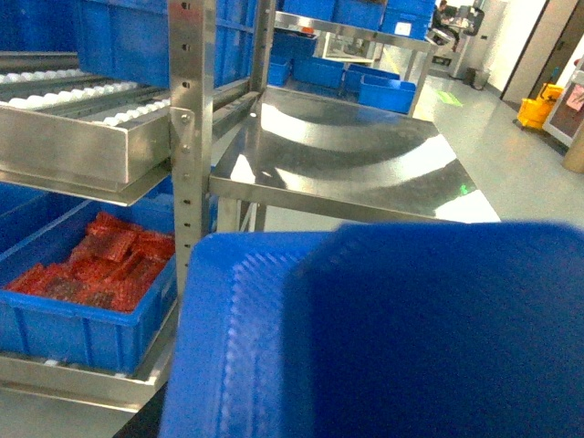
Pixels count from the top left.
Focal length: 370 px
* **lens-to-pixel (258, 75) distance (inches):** 43.9
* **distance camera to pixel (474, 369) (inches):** 2.7
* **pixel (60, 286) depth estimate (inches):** 32.9
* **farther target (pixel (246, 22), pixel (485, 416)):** pixel (246, 22)
